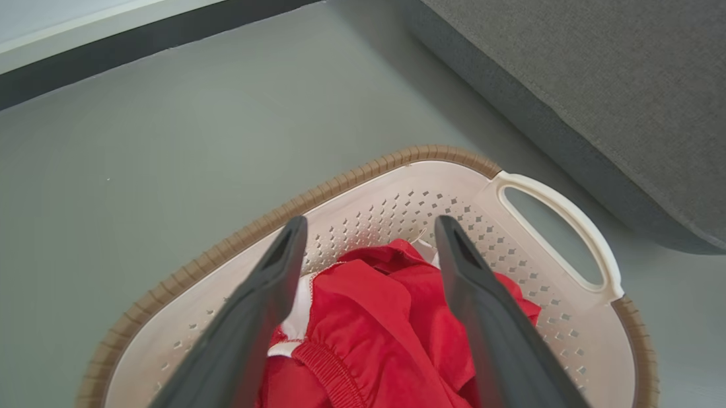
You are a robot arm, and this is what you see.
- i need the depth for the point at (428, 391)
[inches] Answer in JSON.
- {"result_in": 7.7}
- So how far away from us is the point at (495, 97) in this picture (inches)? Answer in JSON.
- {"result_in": 16.0}
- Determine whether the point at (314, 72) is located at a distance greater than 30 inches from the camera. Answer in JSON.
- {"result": false}
